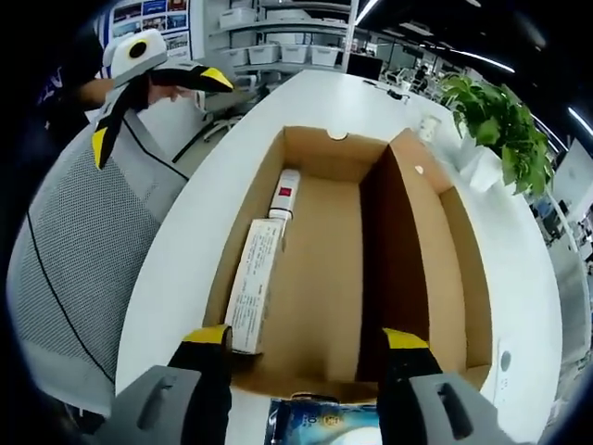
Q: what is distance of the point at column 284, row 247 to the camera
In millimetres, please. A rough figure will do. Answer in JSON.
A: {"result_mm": 233}
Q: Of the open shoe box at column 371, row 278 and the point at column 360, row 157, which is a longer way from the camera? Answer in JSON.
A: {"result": "point at column 360, row 157"}
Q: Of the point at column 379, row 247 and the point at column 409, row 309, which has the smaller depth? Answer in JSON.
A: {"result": "point at column 409, row 309"}
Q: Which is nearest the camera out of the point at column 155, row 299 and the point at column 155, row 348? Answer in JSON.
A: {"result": "point at column 155, row 348"}
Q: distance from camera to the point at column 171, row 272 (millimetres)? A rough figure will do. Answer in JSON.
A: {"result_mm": 205}
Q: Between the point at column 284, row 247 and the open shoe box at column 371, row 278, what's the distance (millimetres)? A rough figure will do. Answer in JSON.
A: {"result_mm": 109}
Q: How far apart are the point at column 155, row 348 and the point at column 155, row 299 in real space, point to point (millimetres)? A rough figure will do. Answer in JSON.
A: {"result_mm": 62}
